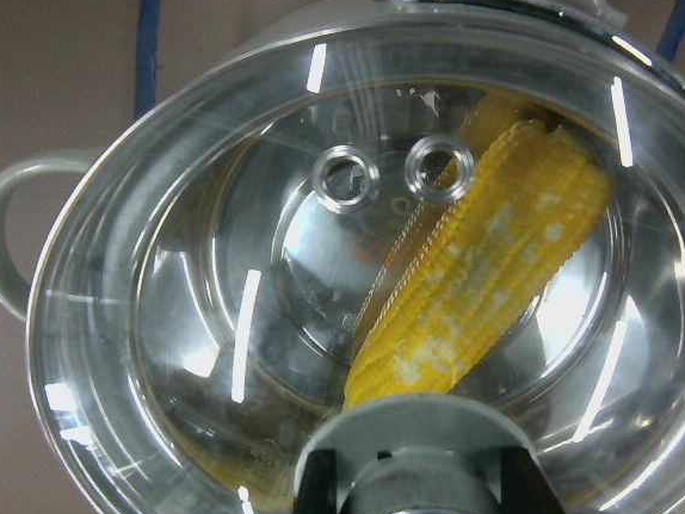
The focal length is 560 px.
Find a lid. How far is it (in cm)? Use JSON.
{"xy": [352, 217], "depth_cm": 28.2}
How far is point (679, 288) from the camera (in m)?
0.201
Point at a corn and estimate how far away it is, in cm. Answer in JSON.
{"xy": [537, 197], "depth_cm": 19.9}
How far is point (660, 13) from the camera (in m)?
0.255
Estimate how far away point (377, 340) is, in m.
0.251
